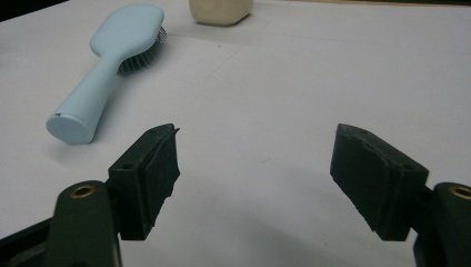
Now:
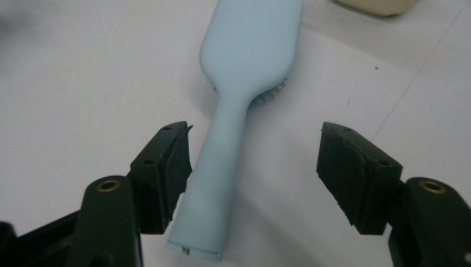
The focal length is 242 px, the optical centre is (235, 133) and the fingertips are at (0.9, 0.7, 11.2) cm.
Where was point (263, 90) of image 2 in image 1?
[134, 53]
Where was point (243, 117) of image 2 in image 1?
[115, 67]
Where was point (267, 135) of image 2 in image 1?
[141, 84]
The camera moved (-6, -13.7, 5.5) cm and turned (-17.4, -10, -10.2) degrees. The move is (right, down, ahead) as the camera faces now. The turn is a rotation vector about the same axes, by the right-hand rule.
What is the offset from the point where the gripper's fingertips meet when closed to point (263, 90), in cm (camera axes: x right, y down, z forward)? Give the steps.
Match in image 1: (134, 53)
Lens distortion: small
Corrected for the turn = (134, 53) rotated by (17.4, 10, 10.2) degrees = (192, -49)
Disparity in y = -49 - 90 = -139 px
Pixels from centre = -49 - 133 = -182 px
Depth = (focal length · move down - pixels from centre · move ahead) / disparity = (242 · (-13.7) - (-182) · 5.5) / (-139) = (-3315.4 - (-1001)) / (-139) = -2314.4 / (-139) = 16.7 cm
Right of the camera = (x - centre x) · depth / focal length = (263 - 235) · 16.7 / 242 = 1.9 cm
Down from the camera = (y - centre y) · depth / focal length = (90 - 133) · 16.7 / 242 = -3.0 cm
From the fingertips = (right, down, depth) - fingertips = (1.9, -3.0, 16.7) - (0.9, 0.7, 11.2) = (1.0, -3.7, 5.5) cm
Between the fingers? no
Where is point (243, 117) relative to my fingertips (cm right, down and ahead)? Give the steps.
Match in image 1: (115, 67)
Lens distortion: small
Corrected for the turn = (115, 67) rotated by (17.4, 10, 10.2) degrees = (171, -33)
Disparity in y = -33 - 117 = -150 px
Pixels from centre = -33 - 133 = -166 px
Depth = (focal length · move down - pixels from centre · move ahead) / disparity = (242 · (-13.7) - (-166) · 5.5) / (-150) = (-3315.4 - (-913)) / (-150) = -2402.4 / (-150) = 16.0 cm
Right of the camera = (x - centre x) · depth / focal length = (243 - 235) · 16.0 / 242 = 0.5 cm
Down from the camera = (y - centre y) · depth / focal length = (117 - 133) · 16.0 / 242 = -1.1 cm
From the fingertips = (right, down, depth) - fingertips = (0.5, -1.1, 16.0) - (0.9, 0.7, 11.2) = (-0.4, -1.8, 4.8) cm
Between the fingers? no
